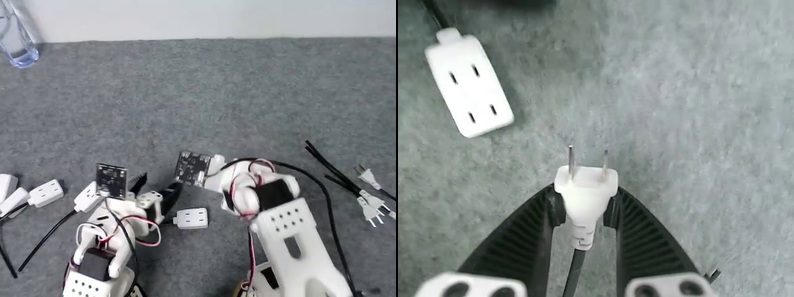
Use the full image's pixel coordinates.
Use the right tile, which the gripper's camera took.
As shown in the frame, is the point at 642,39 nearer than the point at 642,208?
No

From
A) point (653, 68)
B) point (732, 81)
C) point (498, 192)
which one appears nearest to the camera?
point (498, 192)

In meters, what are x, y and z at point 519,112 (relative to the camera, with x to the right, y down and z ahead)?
(-0.055, -0.024, 0.184)

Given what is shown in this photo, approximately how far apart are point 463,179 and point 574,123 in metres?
0.08

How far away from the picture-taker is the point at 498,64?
174 mm

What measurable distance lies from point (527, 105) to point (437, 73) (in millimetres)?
54

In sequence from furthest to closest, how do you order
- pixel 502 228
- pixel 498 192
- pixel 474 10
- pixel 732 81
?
1. pixel 732 81
2. pixel 498 192
3. pixel 474 10
4. pixel 502 228

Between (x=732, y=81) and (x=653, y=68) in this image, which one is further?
(x=732, y=81)

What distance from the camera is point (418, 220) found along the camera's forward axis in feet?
0.58

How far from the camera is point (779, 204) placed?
0.29 meters

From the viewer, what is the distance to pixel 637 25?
7.85 inches

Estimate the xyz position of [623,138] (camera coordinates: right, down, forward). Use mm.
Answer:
(16, -8, 214)

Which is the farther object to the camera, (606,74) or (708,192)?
(708,192)

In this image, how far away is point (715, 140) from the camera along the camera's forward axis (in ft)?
0.81

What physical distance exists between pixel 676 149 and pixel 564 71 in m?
0.11

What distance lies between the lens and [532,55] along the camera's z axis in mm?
179

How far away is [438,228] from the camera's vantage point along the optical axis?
0.596ft

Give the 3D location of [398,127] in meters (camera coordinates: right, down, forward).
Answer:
(-0.119, -0.013, 0.163)

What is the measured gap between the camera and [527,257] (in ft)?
0.28

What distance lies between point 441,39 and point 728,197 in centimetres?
26.0

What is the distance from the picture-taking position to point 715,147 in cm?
24.9

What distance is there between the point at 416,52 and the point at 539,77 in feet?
0.23

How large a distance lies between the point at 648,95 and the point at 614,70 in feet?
0.11
